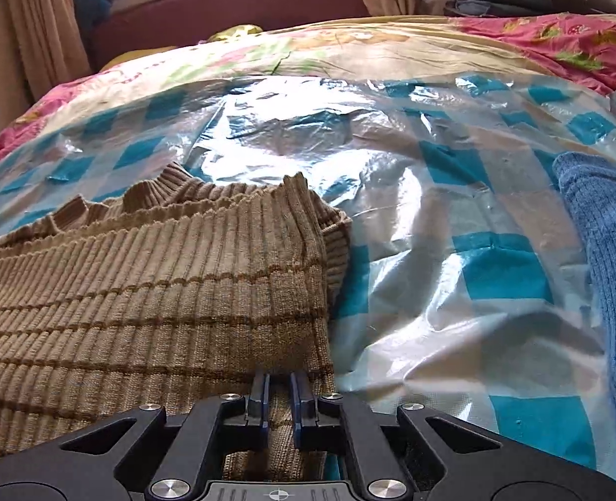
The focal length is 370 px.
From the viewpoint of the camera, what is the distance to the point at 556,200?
9.44 inches

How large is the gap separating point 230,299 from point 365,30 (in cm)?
89.3

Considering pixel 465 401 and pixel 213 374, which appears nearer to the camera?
pixel 465 401

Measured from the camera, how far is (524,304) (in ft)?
0.559

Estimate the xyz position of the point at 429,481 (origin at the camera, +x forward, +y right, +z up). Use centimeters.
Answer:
(6.2, 2.6, -4.6)

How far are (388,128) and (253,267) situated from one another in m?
0.208

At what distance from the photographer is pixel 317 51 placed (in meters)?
0.660

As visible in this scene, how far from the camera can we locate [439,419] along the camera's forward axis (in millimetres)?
78

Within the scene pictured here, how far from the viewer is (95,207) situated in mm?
289

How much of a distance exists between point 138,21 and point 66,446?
8.050ft

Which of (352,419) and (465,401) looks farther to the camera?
(465,401)

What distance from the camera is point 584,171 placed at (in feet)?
0.716

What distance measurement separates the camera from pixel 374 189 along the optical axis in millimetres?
269

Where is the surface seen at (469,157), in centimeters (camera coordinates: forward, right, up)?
(28.7, 13.7, 8.1)

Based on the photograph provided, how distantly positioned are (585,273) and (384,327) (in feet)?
0.493

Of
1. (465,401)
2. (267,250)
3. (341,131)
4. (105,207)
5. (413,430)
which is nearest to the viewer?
(413,430)

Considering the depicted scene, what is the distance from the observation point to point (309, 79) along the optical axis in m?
0.485

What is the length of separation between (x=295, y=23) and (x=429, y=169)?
6.278 feet

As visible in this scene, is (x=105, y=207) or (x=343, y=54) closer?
(x=105, y=207)

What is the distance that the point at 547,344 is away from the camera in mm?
156

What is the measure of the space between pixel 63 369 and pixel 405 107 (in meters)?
0.395

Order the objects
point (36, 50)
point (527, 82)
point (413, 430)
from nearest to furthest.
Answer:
point (413, 430) → point (527, 82) → point (36, 50)

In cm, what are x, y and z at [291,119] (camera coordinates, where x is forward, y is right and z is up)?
(37.6, -1.5, 13.9)
